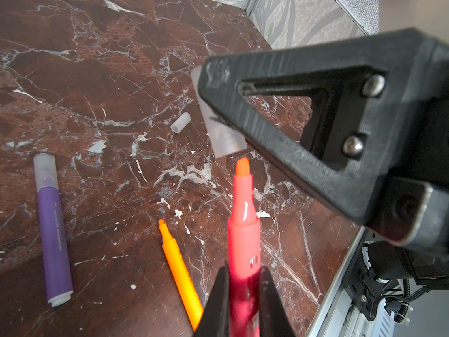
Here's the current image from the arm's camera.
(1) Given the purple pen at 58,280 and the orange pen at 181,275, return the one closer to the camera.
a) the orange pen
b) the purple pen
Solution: b
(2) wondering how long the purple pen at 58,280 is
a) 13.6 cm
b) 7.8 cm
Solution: a
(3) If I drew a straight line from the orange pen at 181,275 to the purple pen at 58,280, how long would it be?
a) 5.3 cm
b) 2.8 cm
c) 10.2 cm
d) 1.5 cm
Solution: c
